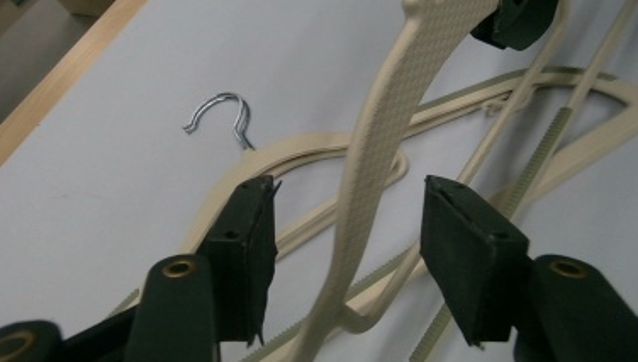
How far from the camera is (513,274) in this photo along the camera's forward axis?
71 millimetres

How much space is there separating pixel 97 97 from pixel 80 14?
70.81 inches

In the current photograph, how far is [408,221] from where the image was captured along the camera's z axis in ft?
0.70

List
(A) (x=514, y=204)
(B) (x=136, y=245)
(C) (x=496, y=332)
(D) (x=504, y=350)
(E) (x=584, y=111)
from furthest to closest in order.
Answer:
(B) (x=136, y=245)
(E) (x=584, y=111)
(A) (x=514, y=204)
(D) (x=504, y=350)
(C) (x=496, y=332)

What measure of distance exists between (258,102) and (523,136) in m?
0.19

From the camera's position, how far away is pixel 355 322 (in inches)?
7.08

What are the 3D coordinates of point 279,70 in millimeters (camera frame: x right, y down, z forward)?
(-33, -91, 302)

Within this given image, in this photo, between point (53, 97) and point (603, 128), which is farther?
point (53, 97)

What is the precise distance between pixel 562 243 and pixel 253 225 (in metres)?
0.18

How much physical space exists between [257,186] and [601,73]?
9.38 inches

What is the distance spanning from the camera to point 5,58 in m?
1.68

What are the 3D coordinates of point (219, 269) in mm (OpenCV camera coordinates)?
(-20, 18, 74)

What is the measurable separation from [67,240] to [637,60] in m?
0.40

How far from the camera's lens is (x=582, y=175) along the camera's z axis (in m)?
0.20

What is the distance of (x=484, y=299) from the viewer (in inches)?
2.88

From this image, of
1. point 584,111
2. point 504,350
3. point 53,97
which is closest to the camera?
point 504,350

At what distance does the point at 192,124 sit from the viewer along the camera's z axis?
0.29 meters

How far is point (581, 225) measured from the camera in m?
0.19

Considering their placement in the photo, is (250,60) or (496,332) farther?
(250,60)

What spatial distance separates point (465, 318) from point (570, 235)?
0.481 feet

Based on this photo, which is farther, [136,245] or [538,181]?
[136,245]

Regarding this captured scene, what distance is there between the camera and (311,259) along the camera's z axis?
21.5 cm

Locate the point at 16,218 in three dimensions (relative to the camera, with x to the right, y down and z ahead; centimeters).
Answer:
(-24.5, 3.0, 29.0)
